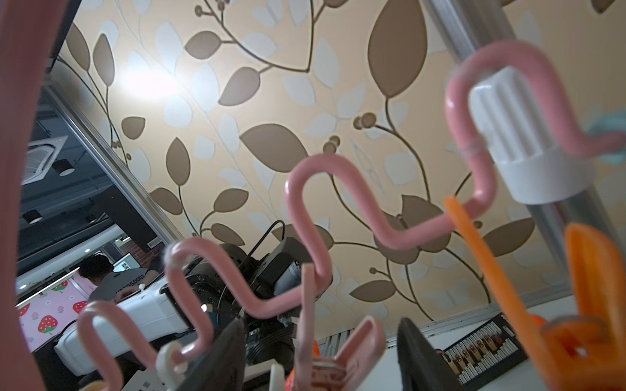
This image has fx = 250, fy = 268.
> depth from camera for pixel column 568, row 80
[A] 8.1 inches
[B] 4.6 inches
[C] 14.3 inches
[C] 14.3 inches
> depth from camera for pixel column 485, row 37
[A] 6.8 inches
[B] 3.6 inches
[B] 3.6 inches
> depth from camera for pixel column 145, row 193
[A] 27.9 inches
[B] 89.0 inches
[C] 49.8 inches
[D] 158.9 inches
[A] 27.9 inches
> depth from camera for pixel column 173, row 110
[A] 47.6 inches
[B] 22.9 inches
[B] 22.9 inches
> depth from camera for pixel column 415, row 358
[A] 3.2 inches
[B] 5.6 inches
[A] 3.2 inches
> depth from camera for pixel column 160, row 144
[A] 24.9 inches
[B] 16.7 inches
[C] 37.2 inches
[A] 24.9 inches
